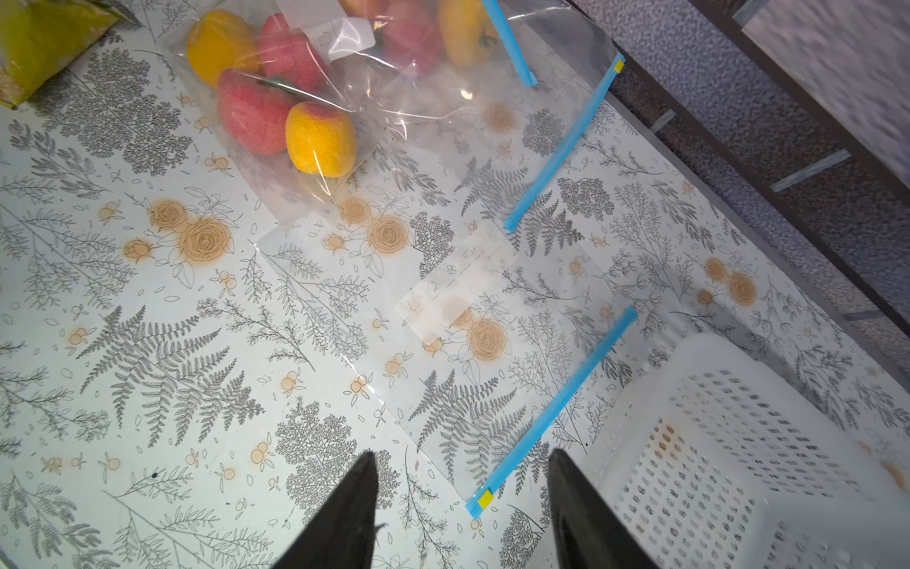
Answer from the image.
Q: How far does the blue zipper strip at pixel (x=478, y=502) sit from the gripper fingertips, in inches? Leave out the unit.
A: 9.4
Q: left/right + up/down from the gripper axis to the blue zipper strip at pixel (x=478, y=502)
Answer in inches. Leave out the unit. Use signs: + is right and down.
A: (0.6, 8.2)
